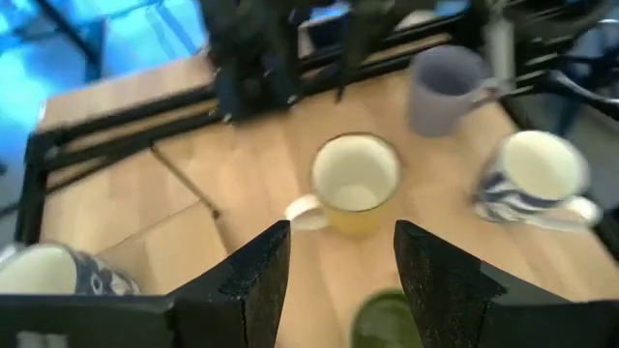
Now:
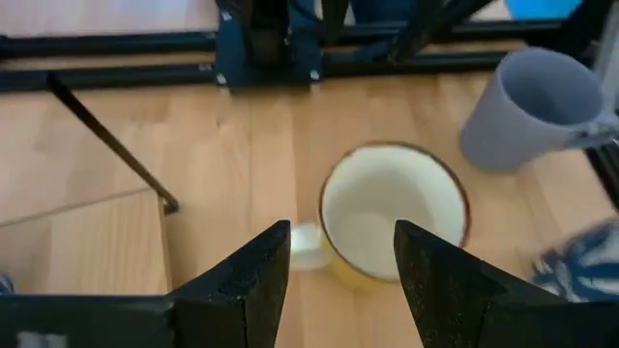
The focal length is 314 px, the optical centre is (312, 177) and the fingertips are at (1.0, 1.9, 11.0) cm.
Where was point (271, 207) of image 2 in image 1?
[282, 198]
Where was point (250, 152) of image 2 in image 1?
[259, 164]
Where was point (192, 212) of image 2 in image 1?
[230, 214]
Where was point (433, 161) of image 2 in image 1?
[377, 140]
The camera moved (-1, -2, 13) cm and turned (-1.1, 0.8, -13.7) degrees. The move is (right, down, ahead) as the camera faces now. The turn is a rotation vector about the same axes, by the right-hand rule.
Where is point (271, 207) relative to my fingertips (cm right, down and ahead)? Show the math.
Same point in image 1: (282, 198)
Lens distortion: small
Without the rotation = (282, 198) rotated by (1.1, -0.8, 13.7) degrees = (274, 184)
Shift in y = 184 - 207 = -23 px
Pixels from centre = 184 - 177 = 7 px
Depth = (focal length × move down - pixels from centre × move ahead) / shift = (314 × (-2) - 7 × 13) / (-23) = (-628 - 91) / (-23) = -719 / (-23) = 31.3 cm
Right of the camera = (x - centre x) × depth / focal length = (271 - 312) × 31.3 / 314 = -4.1 cm
Down from the camera = (y - centre y) × depth / focal length = (207 - 177) × 31.3 / 314 = 3.0 cm
From the fingertips = (right, down, depth) - fingertips = (-4.1, 3.0, 31.3) - (1.0, 1.9, 11.0) = (-5.1, 1.1, 20.3) cm
Between the fingers? no
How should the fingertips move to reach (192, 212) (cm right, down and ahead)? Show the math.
Same point in image 1: (230, 214)
Lens distortion: small
Without the rotation = (230, 214) rotated by (1.1, -0.8, 13.7) degrees = (220, 187)
Shift in x = 220 - 192 = 28 px
Pixels from centre = 220 - 312 = -92 px
Depth = (focal length × move right - pixels from centre × move ahead) / shift = (314 × (-1) - (-92) × 13) / 28 = (-314 - (-1196)) / 28 = 882 / 28 = 31.5 cm
Right of the camera = (x - centre x) × depth / focal length = (192 - 312) × 31.5 / 314 = -12.0 cm
Down from the camera = (y - centre y) × depth / focal length = (212 - 177) × 31.5 / 314 = 3.5 cm
From the fingertips = (right, down, depth) - fingertips = (-12.0, 3.5, 31.5) - (1.0, 1.9, 11.0) = (-13.0, 1.6, 20.5) cm
Between the fingers? no
